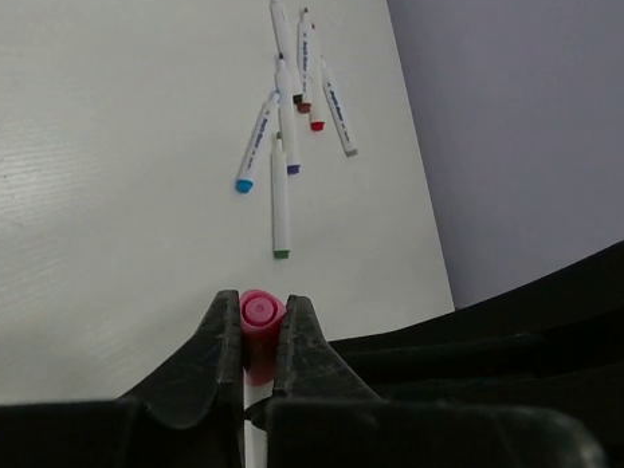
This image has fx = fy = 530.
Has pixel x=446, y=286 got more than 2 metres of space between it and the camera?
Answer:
No
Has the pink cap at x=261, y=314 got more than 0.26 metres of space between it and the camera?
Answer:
No
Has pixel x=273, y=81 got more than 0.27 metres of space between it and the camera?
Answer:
Yes
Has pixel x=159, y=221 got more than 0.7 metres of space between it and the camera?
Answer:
No
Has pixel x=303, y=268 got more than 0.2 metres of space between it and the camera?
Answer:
Yes
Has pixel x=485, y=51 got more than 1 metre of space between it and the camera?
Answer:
No
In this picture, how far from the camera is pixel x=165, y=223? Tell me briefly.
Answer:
Looking through the camera, pixel x=165, y=223 is about 0.353 metres away.
